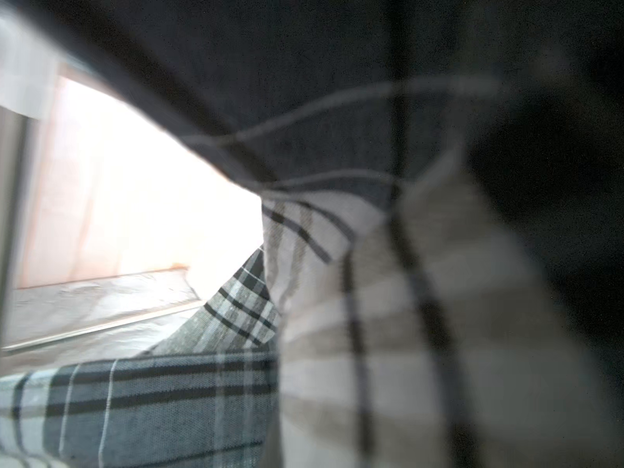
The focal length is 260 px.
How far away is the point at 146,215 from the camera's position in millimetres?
516

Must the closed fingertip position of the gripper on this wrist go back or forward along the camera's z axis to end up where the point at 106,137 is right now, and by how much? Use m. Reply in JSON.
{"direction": "forward", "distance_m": 0.301}

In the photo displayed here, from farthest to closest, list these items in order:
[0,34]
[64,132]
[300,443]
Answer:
[64,132], [0,34], [300,443]

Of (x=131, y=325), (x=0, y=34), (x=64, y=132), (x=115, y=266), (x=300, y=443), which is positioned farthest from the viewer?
(x=115, y=266)

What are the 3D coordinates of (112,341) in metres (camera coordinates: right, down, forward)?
(-0.334, 0.168, 0.415)

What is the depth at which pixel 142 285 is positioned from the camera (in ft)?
1.792

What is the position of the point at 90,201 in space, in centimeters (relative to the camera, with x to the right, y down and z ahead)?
(-37.7, -5.2, 42.4)

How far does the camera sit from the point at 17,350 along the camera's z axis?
0.334 meters

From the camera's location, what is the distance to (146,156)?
458 millimetres

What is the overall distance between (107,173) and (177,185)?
0.127m

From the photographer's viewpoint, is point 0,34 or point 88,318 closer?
point 0,34

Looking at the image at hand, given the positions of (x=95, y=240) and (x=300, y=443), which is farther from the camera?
(x=95, y=240)

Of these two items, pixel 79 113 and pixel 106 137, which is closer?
pixel 79 113

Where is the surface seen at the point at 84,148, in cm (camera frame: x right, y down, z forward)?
(-34.7, -12.3, 38.1)

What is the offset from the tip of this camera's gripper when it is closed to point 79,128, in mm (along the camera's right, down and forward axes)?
(-334, -196, 271)

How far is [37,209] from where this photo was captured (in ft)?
1.228

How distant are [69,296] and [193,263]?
279 mm

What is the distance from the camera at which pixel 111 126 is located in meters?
0.394

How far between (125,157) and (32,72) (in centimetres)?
33.8

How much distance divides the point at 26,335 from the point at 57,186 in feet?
0.692

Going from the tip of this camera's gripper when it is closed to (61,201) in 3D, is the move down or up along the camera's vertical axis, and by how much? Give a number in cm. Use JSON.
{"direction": "up", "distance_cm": 10.0}

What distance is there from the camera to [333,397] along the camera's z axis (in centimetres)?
5.6

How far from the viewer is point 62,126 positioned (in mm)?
350

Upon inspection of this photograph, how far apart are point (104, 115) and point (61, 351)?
0.336 metres

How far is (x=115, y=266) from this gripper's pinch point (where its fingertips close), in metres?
0.587

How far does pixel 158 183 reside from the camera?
49.9 centimetres

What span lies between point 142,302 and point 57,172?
0.261 meters
